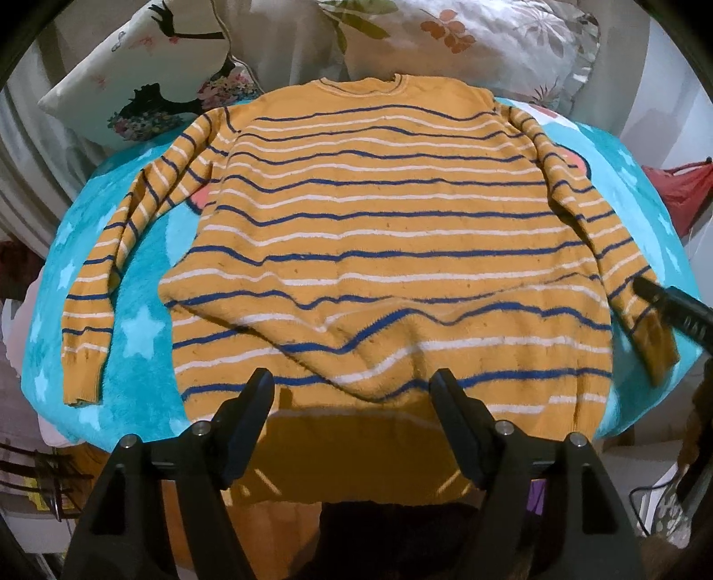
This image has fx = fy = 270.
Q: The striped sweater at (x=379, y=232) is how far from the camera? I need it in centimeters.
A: 20.5 cm
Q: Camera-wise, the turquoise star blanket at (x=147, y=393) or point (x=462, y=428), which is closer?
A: point (x=462, y=428)
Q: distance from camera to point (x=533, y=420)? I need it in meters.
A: 0.118 m
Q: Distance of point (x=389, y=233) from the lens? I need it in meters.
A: 0.204 m
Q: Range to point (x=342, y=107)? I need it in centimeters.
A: 27.9 cm
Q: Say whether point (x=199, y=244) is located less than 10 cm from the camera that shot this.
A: no
